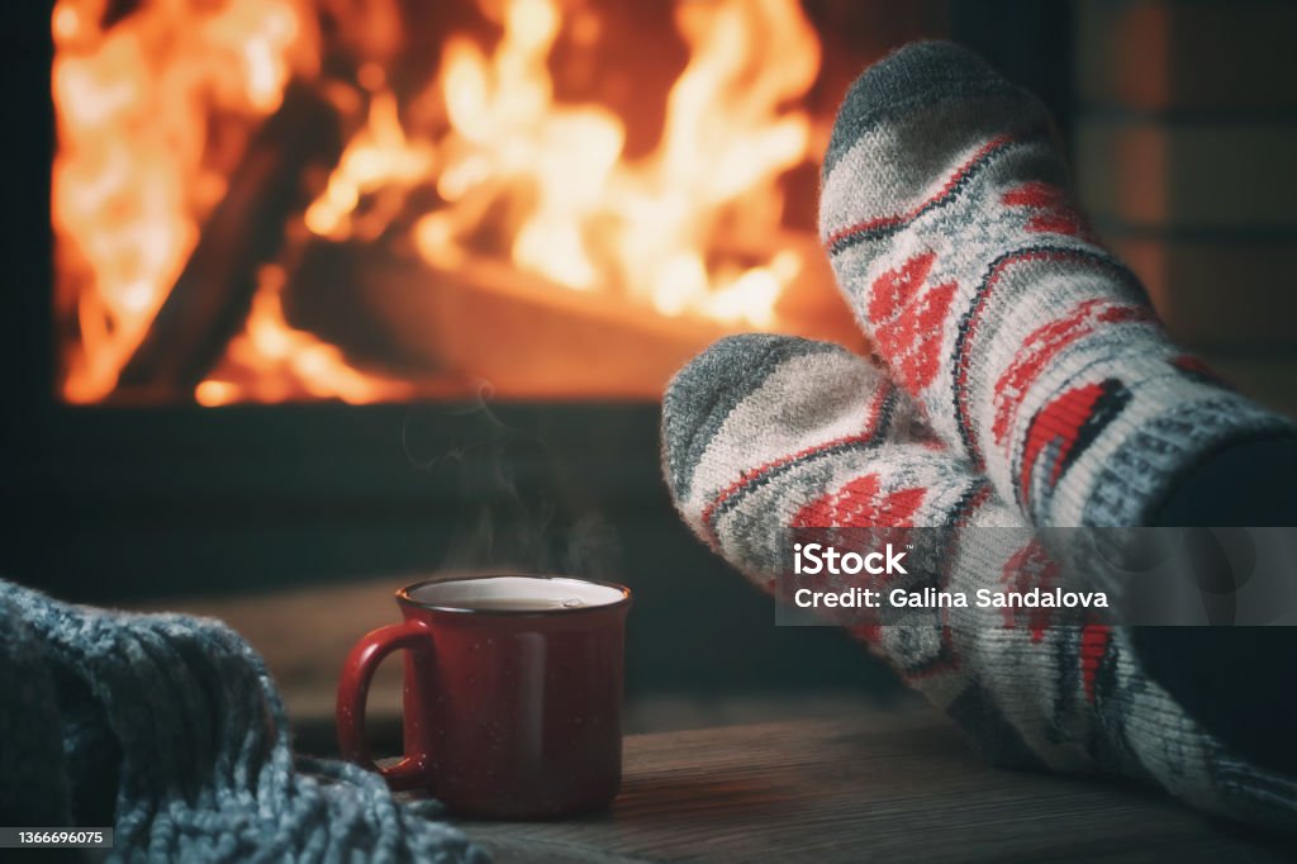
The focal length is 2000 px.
what is distance of the red ceramic mug at (x=500, y=693) to the camera
1: 145 cm
2: 79 cm
2
Is the camera more than 340 cm away from the burning log at (x=234, y=246)?
1: No
2: Yes
1
What's the distance between the mug handle at (x=361, y=693) and the red ceramic mug at (x=500, y=693)?
1: 3 cm
2: 6 cm
2
